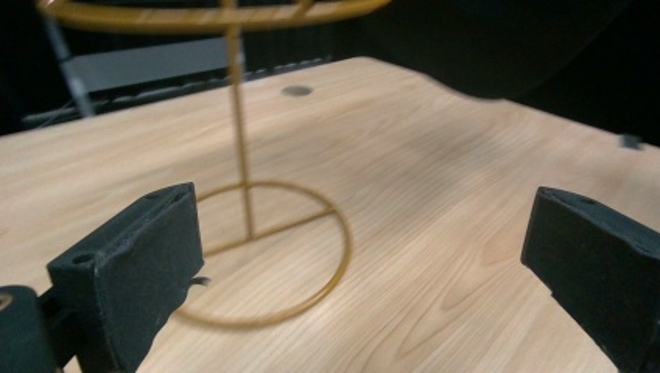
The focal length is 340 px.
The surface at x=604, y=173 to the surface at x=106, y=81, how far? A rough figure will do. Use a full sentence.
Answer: The Euclidean distance from the surface at x=604, y=173 to the surface at x=106, y=81 measures 70 inches.
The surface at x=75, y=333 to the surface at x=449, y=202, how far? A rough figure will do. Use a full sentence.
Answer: The Euclidean distance from the surface at x=75, y=333 to the surface at x=449, y=202 measures 12 inches.
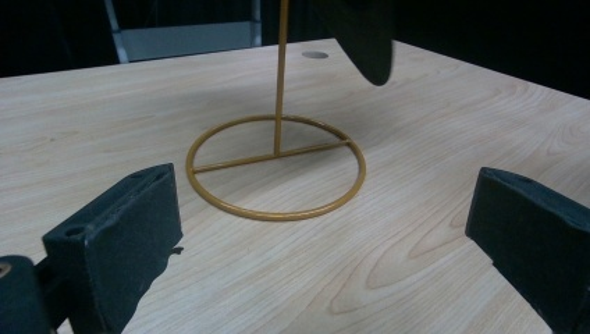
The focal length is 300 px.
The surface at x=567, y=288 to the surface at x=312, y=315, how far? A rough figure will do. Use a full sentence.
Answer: The Euclidean distance from the surface at x=567, y=288 to the surface at x=312, y=315 measures 5 inches.
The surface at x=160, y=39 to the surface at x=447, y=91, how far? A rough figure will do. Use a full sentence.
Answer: The Euclidean distance from the surface at x=160, y=39 to the surface at x=447, y=91 measures 62 inches.
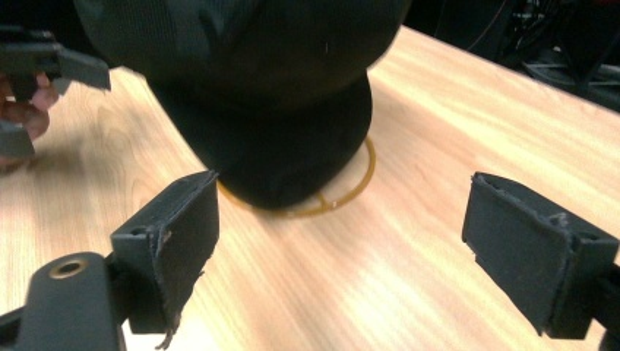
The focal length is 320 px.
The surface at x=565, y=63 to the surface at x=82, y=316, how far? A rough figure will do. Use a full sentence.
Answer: The Euclidean distance from the surface at x=565, y=63 to the surface at x=82, y=316 measures 86 inches.
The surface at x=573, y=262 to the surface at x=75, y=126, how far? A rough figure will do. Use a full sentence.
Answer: The Euclidean distance from the surface at x=573, y=262 to the surface at x=75, y=126 measures 17 inches.
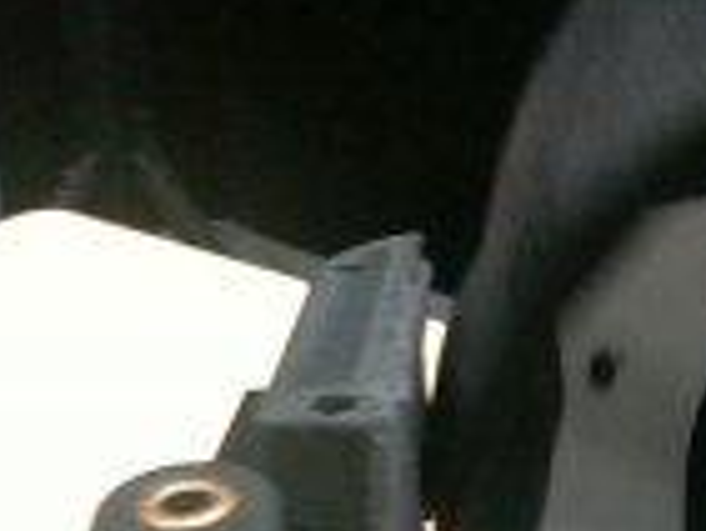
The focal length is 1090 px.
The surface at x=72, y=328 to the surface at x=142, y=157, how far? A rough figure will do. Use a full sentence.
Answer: The Euclidean distance from the surface at x=72, y=328 to the surface at x=142, y=157 measures 39 inches.
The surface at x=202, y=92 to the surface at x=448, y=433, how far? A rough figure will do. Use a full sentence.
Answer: The Euclidean distance from the surface at x=202, y=92 to the surface at x=448, y=433 measures 58 inches.
